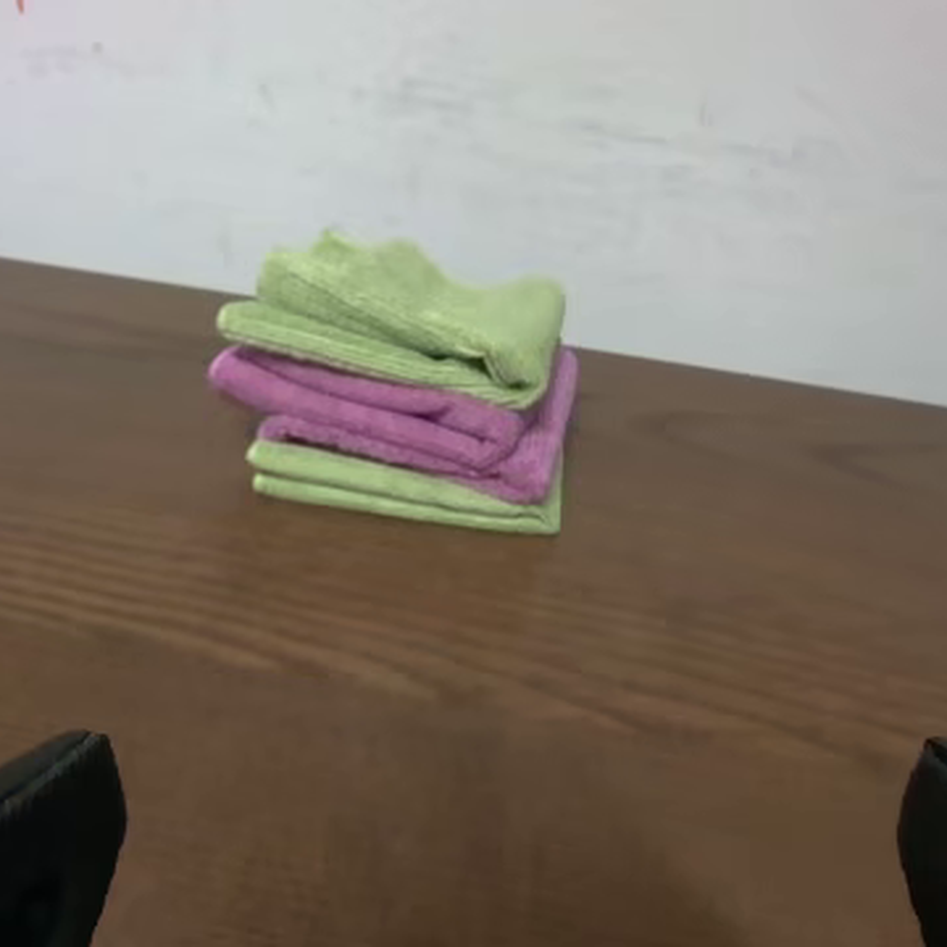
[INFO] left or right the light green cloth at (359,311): left
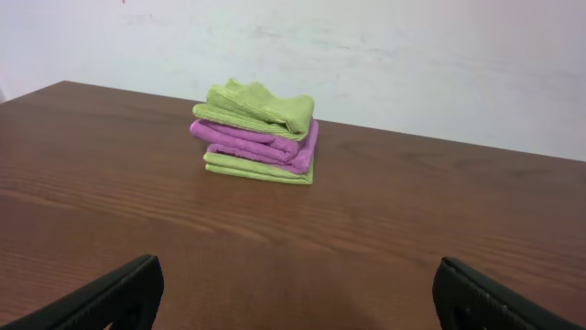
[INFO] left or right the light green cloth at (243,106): left
